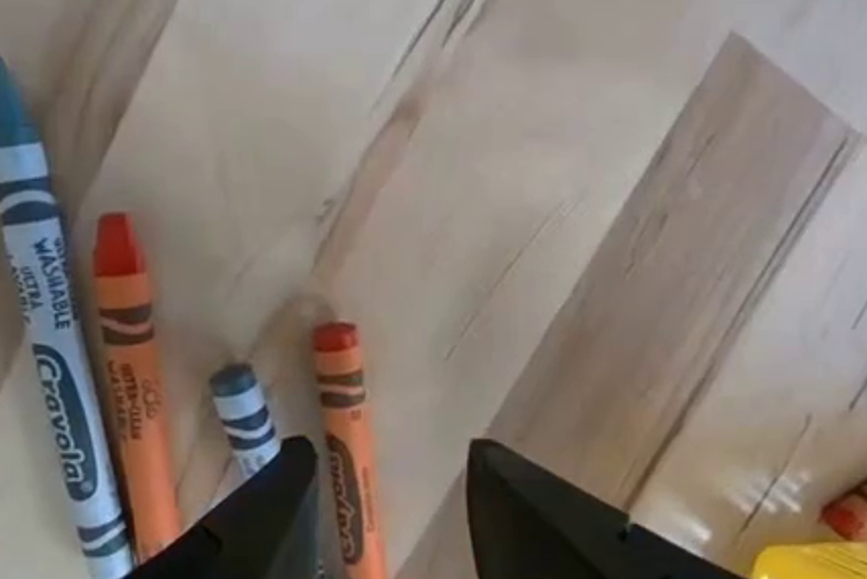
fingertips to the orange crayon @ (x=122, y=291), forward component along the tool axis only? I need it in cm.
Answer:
Estimated 0.9 centimeters.
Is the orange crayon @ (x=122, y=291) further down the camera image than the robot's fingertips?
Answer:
No.
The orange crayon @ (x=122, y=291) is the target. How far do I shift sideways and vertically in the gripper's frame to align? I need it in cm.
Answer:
It's 4.7 centimeters left and 2.8 centimeters up.
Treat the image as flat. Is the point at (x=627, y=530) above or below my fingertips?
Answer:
The point at (x=627, y=530) appears below the fingertips in the image.
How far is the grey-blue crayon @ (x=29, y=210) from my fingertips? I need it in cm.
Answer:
About 7.2 centimeters from the grey-blue crayon @ (x=29, y=210).
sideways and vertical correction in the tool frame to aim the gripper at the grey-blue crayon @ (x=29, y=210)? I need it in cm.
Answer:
You'd move 5.9 centimeters left and 4.1 centimeters up.
